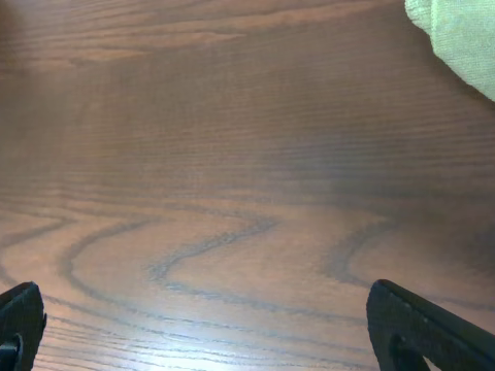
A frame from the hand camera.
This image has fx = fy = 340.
In the pointing direction, the distance still to close between the jaws and the green cloth near (482, 52) is 17 cm.
The green cloth near (482, 52) is positioned to the gripper's right.
